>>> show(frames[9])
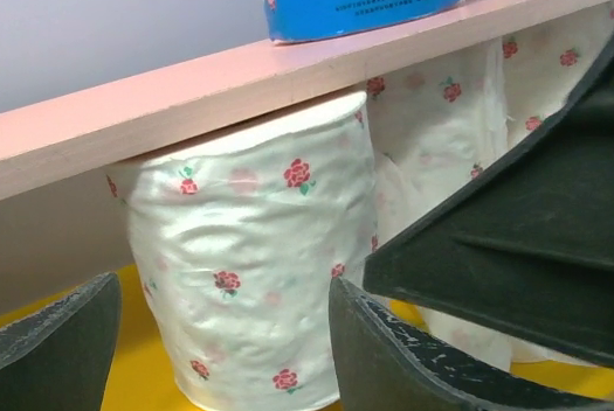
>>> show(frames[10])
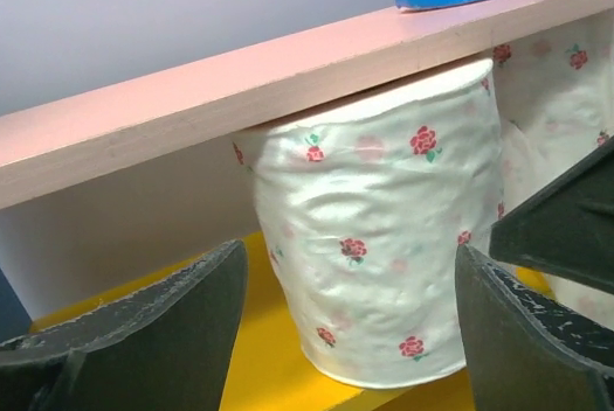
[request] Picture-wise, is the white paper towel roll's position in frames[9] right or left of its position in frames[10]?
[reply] left
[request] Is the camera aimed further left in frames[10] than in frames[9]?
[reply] yes
